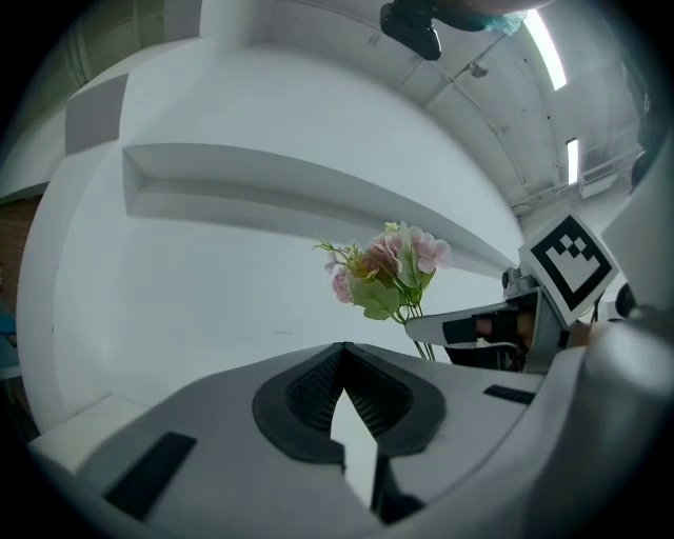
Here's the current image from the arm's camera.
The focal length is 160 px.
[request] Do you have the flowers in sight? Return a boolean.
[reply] True
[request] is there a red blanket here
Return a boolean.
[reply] False
